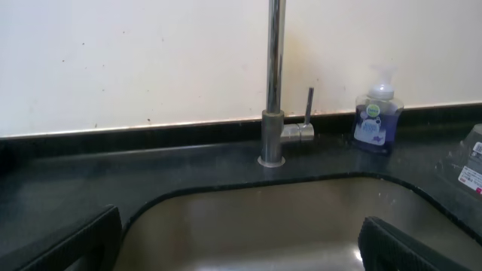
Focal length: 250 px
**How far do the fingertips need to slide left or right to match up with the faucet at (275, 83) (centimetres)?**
Probably 3.0 cm right.

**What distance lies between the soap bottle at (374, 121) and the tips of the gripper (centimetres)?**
Something like 35.9 cm.

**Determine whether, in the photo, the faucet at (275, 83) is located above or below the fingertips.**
The faucet at (275, 83) appears above the fingertips in the photo.

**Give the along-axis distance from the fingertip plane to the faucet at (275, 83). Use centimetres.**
Looks like 26.2 cm.

